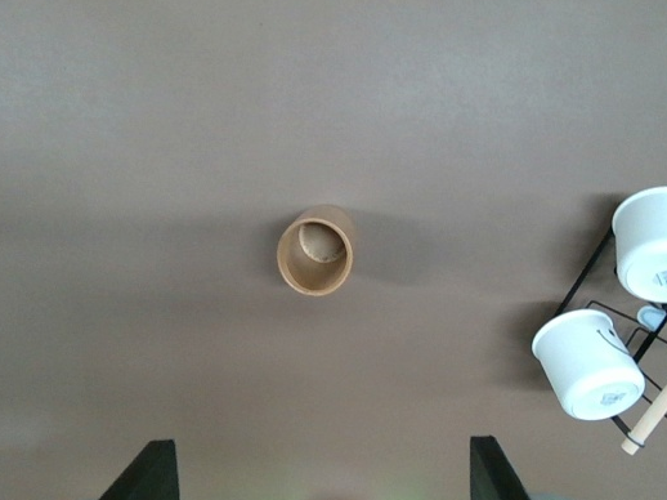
Check whether the distance from the camera to the spot at pixel column 68, row 467 is below 20 in.
A. No
B. Yes
-> A. No
Quick check: how far is the spot at pixel column 150, row 48 from the spot at pixel column 68, row 467?
A. 6.5 in
B. 46.0 in
C. 12.5 in
D. 24.0 in
-> D. 24.0 in
Give me the direct distance from the spot at pixel column 650, row 291 to the spot at pixel column 666, row 143.
A. 7.9 in
B. 28.9 in
C. 15.1 in
D. 4.1 in
-> A. 7.9 in
